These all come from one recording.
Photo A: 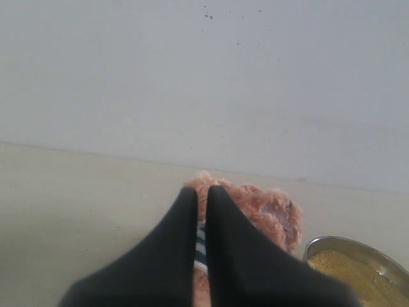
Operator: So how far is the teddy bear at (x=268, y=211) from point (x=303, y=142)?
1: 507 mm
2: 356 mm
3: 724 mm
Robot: 2
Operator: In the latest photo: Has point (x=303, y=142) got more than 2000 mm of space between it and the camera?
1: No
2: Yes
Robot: 1
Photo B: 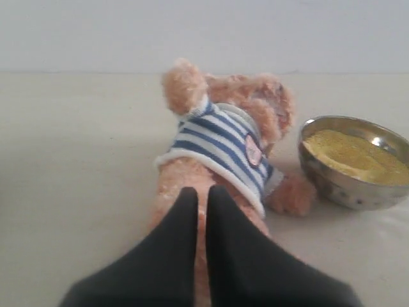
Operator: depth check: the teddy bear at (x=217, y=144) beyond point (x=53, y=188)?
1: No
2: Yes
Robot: 1
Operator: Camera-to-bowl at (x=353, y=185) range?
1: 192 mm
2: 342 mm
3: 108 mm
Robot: 2
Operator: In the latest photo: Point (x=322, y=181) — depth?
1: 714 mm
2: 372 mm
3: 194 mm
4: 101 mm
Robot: 2
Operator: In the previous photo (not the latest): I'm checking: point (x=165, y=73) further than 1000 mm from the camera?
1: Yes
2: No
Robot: 2
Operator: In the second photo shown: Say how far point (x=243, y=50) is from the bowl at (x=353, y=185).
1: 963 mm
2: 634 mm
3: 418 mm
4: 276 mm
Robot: 3
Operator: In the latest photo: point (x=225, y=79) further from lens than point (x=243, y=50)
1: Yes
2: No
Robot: 2
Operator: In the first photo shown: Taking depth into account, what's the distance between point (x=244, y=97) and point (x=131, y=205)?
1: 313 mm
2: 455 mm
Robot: 1
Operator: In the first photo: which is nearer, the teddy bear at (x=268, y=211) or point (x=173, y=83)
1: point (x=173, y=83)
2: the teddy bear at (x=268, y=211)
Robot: 2
